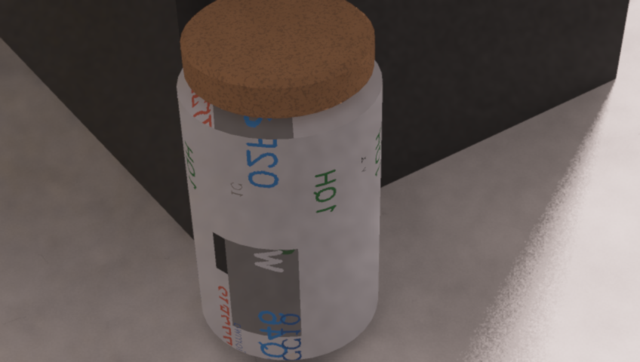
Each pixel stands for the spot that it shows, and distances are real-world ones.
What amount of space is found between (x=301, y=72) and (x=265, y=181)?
41 mm

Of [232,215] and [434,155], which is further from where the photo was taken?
[434,155]

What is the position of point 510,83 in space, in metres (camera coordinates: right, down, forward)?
(0.093, -0.048, 0.540)

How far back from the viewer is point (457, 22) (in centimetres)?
49.5

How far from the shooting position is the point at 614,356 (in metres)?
0.435

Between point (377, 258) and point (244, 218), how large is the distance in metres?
0.070

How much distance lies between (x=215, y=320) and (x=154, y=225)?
0.085 meters

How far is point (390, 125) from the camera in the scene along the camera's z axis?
503mm

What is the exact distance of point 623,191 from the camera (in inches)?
20.32

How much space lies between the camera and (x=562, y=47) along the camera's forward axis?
0.550 meters

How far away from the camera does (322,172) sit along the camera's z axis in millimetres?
376

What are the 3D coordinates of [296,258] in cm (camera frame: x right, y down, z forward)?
(-0.8, 2.8, 39.6)

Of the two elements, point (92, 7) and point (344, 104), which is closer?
point (344, 104)

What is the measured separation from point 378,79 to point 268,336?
0.108 metres

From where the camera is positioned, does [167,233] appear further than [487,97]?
No

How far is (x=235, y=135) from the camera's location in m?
0.366

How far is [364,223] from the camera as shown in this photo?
15.96 inches
